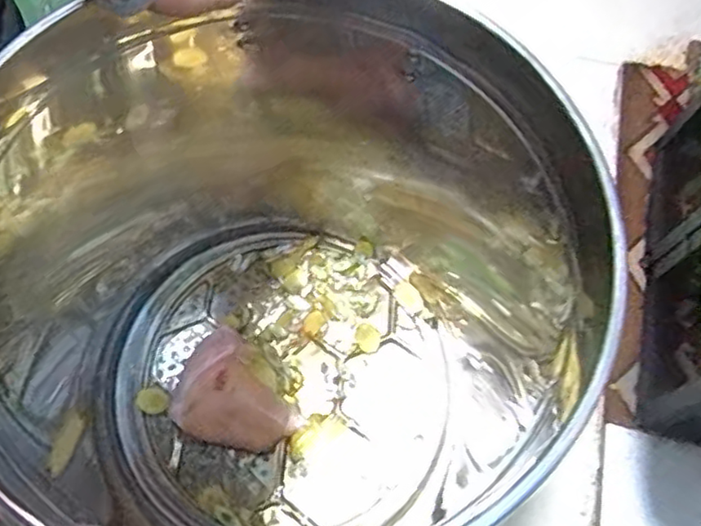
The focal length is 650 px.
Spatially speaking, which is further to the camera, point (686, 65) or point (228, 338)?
point (686, 65)

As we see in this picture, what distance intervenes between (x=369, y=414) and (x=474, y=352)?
0.544 feet

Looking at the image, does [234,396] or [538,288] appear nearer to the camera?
[234,396]

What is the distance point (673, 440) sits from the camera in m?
0.837

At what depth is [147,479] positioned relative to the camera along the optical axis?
78.4 cm

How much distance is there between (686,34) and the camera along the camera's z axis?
1.021 m

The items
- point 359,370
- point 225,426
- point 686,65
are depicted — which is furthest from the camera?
point 686,65

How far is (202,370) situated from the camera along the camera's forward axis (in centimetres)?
76.6

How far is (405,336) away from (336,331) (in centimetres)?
9.2

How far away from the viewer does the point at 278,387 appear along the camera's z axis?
81.9cm

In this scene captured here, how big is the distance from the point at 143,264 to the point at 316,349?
276 millimetres

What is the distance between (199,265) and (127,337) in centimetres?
13.7

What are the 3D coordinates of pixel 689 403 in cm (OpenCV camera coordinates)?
(40.2, 16.6, 80.2)

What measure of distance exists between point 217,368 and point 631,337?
577 mm

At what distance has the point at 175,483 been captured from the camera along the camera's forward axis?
0.782 meters

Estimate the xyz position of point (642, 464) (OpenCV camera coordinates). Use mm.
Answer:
(362, 250, 837)

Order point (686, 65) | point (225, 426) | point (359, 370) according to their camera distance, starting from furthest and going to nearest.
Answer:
1. point (686, 65)
2. point (359, 370)
3. point (225, 426)

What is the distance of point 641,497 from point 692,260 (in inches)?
11.90

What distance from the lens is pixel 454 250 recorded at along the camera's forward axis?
957 mm

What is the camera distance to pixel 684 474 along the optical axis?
0.828 metres

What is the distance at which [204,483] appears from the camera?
2.585ft

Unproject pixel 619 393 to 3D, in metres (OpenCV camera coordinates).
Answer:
(0.345, 0.167, 0.862)
